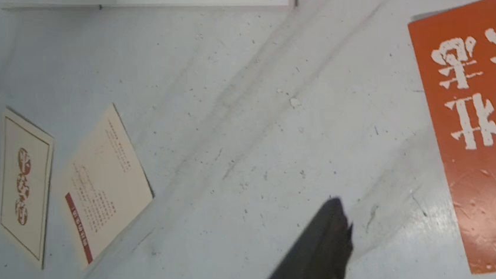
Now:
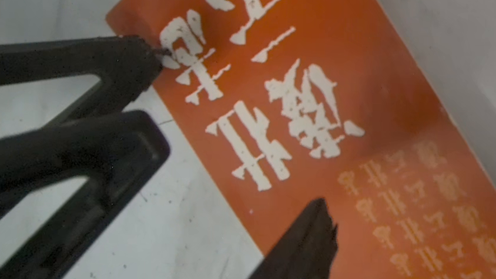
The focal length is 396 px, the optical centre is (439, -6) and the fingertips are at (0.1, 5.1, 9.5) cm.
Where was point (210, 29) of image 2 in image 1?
[479, 50]
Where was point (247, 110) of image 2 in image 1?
[481, 100]
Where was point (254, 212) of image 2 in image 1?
[455, 161]
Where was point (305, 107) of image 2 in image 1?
out of view
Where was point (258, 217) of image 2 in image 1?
[456, 165]
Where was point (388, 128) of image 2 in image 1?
out of view
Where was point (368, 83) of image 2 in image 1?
out of view
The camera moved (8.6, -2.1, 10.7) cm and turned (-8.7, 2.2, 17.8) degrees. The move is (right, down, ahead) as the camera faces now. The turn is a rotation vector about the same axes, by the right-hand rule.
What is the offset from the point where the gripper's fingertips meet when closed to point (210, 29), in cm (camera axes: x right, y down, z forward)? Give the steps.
Match in image 1: (479, 50)
Lens distortion: small
With the camera's turn undone = (479, 50) rotated by (8.7, -2.2, -17.8) degrees = (469, -22)
Parallax in x = 469 − 210 = 259 px
Pixels from centre = 469 − 439 = 30 px
Depth = (focal length × move right − pixels from centre × move ahead) / parallax = (396 × 8.6 − 30 × 10.7) / 259 = (3405.6 − 321) / 259 = 3084.6 / 259 = 11.9 cm
Right of the camera = (x − centre x) × depth / focal length = (210 − 439) × 11.9 / 396 = -6.9 cm
Down from the camera = (y − centre y) × depth / focal length = (29 − (-6)) × 11.9 / 396 = 1.1 cm
Offset = (right, down, depth) − fingertips = (-6.9, 1.1, 11.9) − (0.1, 5.1, 9.5) = (-7.0, -4.0, 2.4) cm
Between the fingers? no
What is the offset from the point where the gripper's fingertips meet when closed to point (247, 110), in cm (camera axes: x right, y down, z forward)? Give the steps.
Match in image 1: (481, 100)
Lens distortion: small
With the camera's turn undone = (481, 100) rotated by (8.7, -2.2, -17.8) degrees = (485, 23)
Parallax in x = 485 − 247 = 238 px
Pixels from centre = 485 − 439 = 46 px
Depth = (focal length × move right − pixels from centre × move ahead) / parallax = (396 × 8.6 − 46 × 10.7) / 238 = (3405.6 − 492.2) / 238 = 2913.4 / 238 = 12.2 cm
Right of the camera ≈ -6.0 cm
Down from the camera ≈ 3.4 cm
Offset = (right, down, depth) − fingertips = (-6.0, 3.4, 12.2) − (0.1, 5.1, 9.5) = (-6.1, -1.7, 2.7) cm
Between the fingers? no
